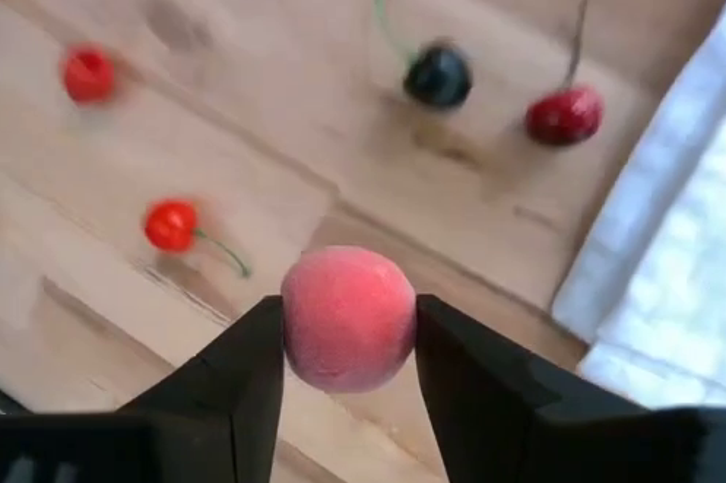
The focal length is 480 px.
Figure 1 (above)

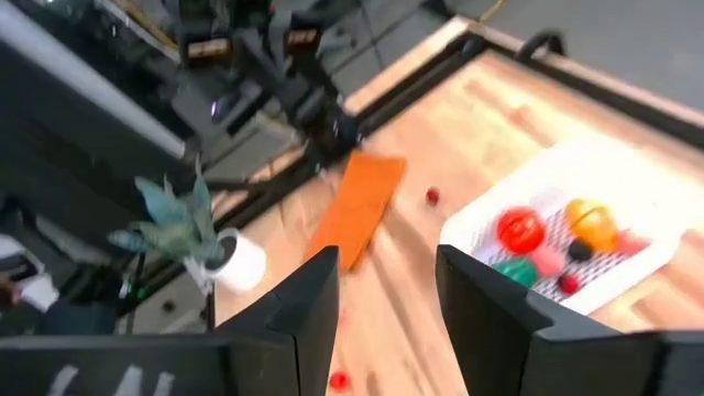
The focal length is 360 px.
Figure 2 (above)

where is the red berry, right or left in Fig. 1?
right
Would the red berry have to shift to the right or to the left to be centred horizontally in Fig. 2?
left
